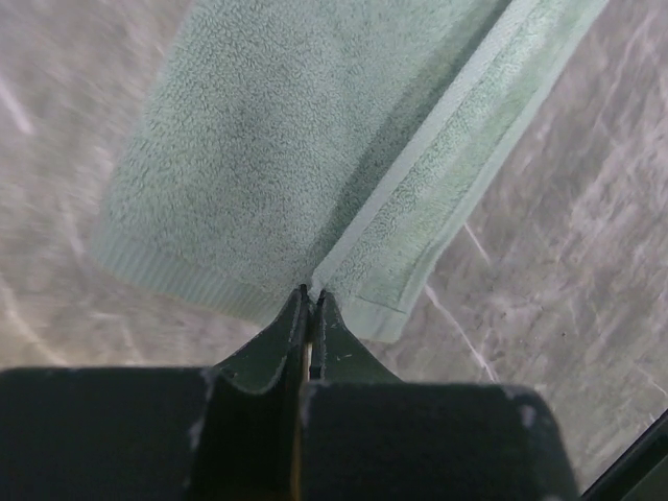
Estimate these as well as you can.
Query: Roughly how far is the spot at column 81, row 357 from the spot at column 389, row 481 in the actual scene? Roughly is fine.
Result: 17 centimeters
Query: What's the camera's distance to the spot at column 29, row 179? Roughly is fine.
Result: 14 centimeters
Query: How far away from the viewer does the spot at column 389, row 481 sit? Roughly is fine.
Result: 3 centimeters
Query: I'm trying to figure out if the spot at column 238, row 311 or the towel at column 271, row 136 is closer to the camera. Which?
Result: The towel at column 271, row 136
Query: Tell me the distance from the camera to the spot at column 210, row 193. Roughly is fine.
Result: 15 centimeters
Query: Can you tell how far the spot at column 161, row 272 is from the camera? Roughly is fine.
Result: 16 centimeters
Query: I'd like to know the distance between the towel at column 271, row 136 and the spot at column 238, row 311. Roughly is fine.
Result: 7 centimeters
